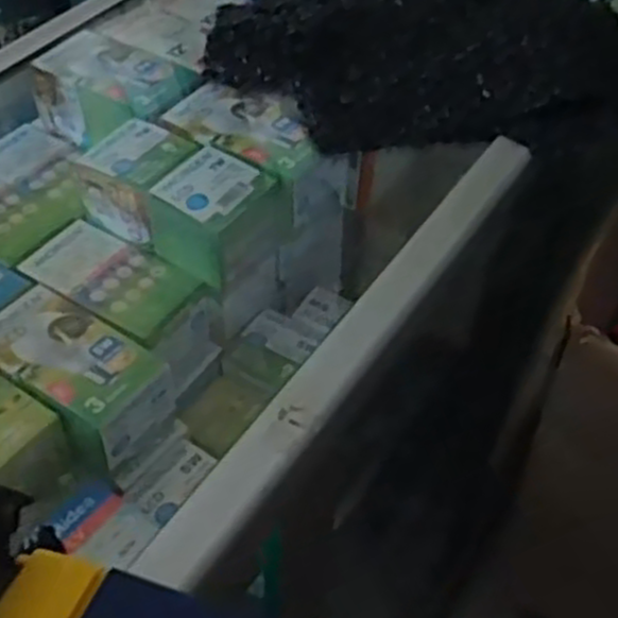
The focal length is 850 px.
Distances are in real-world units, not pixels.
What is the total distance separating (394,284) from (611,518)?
0.267 m

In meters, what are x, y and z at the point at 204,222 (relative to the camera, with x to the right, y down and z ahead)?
(-0.067, -0.055, 0.543)

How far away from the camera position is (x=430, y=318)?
84.8 cm

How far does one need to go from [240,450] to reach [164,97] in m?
0.316

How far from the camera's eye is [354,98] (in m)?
0.604

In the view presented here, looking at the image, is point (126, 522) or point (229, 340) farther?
point (229, 340)

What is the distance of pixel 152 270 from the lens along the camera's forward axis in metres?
0.590

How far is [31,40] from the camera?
0.659m

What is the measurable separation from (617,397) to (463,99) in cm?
23.0

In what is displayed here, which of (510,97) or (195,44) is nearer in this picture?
(510,97)

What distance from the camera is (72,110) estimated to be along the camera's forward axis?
2.219ft

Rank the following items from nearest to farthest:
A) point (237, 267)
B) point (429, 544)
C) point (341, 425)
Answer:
point (237, 267) → point (341, 425) → point (429, 544)

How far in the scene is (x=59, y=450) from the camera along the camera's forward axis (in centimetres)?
54.0

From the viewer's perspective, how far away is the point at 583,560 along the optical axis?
2.210ft

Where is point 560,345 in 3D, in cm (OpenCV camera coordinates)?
(15.9, 2.3, 53.9)

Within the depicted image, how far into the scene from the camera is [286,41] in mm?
633

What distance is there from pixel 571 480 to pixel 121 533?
32.5cm

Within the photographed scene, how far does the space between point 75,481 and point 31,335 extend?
97mm

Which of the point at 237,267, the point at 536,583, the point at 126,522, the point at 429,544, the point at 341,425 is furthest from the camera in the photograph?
the point at 429,544

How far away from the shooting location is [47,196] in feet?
2.109

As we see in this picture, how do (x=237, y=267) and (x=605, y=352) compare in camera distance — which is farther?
(x=237, y=267)

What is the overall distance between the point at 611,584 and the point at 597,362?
23.9 centimetres

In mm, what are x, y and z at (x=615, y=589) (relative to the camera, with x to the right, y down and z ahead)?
(239, 219, 670)
